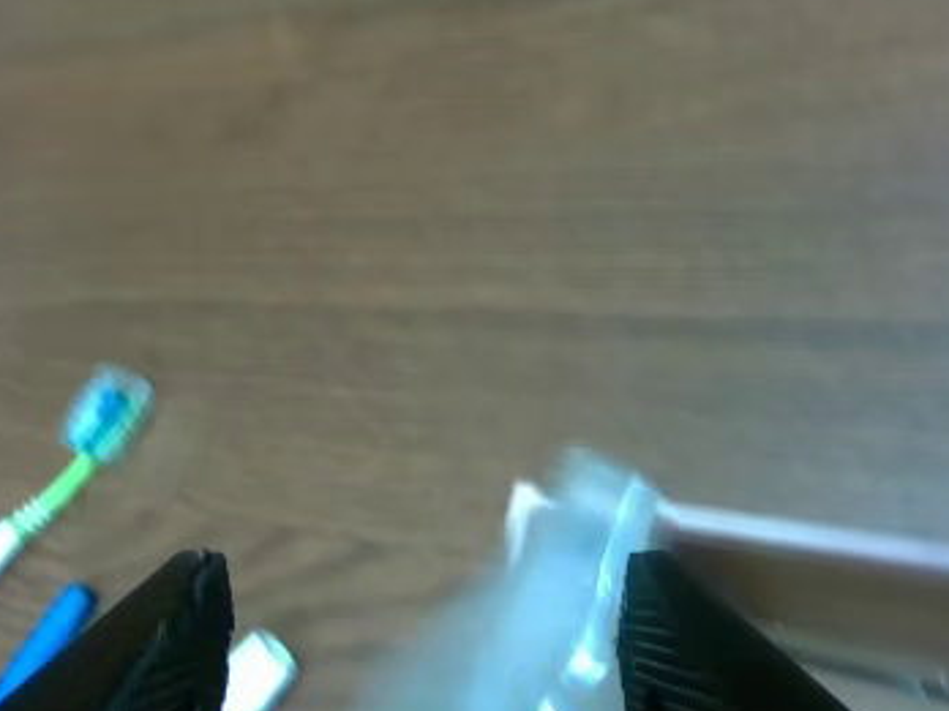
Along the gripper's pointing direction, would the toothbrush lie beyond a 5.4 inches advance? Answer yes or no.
Yes

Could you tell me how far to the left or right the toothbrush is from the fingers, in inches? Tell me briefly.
4.7 inches left.

